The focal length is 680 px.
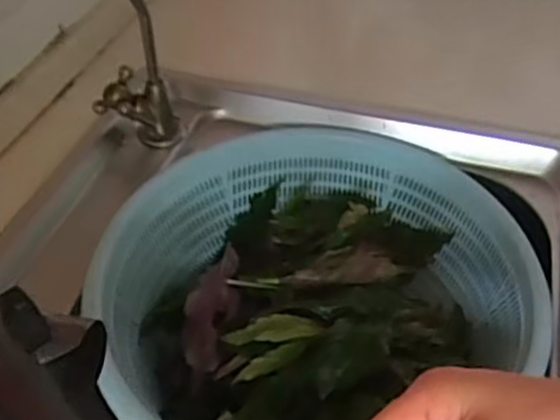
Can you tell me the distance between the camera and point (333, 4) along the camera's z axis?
861 mm

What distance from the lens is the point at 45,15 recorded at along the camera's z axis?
694mm

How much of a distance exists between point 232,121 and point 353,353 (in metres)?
0.27

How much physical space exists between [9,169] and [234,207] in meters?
0.19

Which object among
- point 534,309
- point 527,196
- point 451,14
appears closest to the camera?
point 534,309

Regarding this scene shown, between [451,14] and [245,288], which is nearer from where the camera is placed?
[245,288]

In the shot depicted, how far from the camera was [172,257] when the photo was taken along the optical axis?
1.875 ft

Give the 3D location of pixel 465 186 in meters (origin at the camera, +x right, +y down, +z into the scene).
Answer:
(0.157, -0.020, 0.567)

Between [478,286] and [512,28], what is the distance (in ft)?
1.85

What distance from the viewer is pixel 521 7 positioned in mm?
959

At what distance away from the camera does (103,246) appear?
501 millimetres

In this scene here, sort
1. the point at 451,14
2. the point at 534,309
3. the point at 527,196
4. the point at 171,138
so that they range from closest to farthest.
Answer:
the point at 534,309
the point at 527,196
the point at 171,138
the point at 451,14

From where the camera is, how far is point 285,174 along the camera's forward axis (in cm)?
62.1

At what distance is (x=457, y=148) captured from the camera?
0.59 metres

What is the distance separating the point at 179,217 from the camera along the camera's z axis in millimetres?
575

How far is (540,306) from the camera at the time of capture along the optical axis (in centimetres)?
49.3

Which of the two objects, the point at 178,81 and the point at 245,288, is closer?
the point at 245,288

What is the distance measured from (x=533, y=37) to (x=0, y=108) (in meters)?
0.77

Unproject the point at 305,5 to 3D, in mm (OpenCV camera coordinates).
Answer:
(34, -266, 887)

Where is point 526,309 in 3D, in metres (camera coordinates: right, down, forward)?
(0.184, 0.074, 0.499)

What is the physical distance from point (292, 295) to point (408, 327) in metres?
0.09

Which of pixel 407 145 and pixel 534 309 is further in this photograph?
pixel 407 145

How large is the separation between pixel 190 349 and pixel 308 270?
104 millimetres
